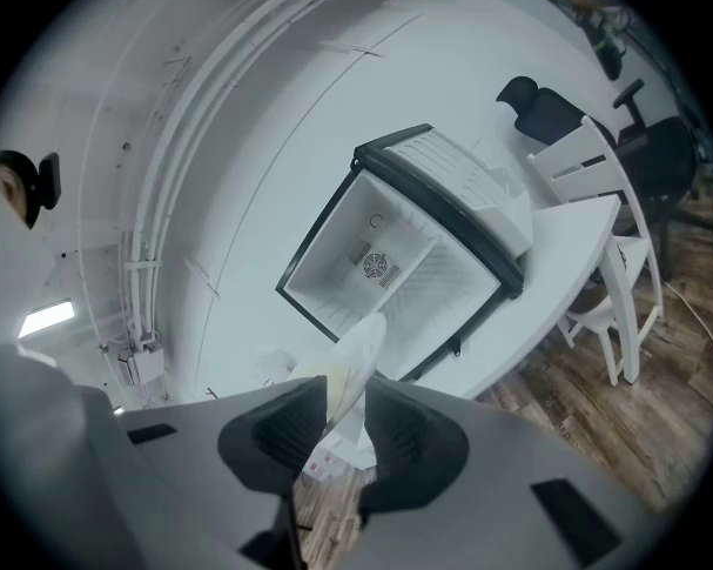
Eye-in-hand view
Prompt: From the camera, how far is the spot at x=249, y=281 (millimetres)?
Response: 1319 mm

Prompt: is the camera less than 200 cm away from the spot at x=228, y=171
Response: yes

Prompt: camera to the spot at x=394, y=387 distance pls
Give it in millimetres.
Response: 88 mm

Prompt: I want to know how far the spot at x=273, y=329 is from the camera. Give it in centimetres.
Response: 134.4 cm

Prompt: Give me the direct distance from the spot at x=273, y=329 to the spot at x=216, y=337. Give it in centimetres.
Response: 88.8 cm

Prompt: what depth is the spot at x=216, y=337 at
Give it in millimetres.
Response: 1566 mm

